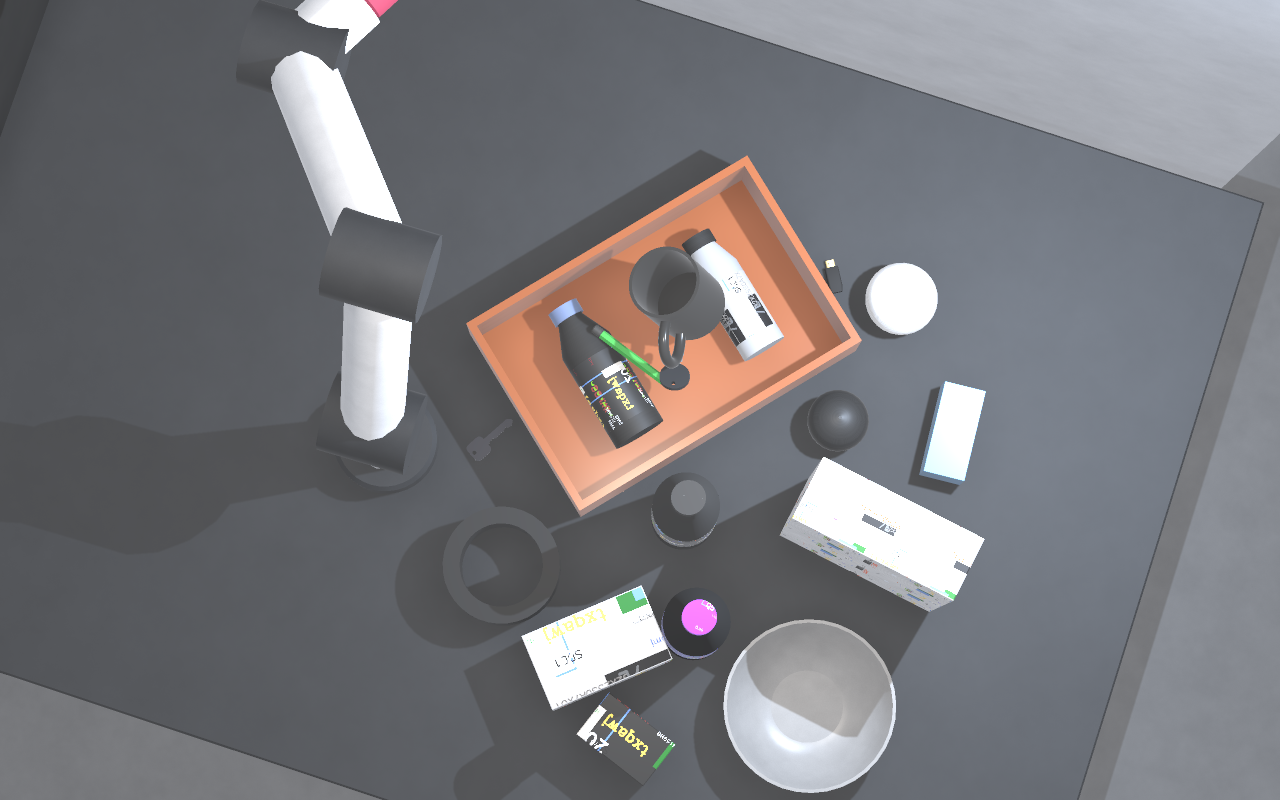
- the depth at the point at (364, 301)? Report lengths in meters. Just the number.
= 2.46
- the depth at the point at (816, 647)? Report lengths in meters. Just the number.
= 2.90
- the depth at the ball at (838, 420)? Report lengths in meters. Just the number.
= 2.88
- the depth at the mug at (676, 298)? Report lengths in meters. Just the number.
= 2.91
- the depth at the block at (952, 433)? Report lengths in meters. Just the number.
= 2.89
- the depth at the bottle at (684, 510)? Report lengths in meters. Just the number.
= 2.69
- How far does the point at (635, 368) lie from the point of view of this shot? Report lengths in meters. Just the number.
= 2.94
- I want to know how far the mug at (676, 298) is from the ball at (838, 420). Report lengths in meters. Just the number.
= 0.19
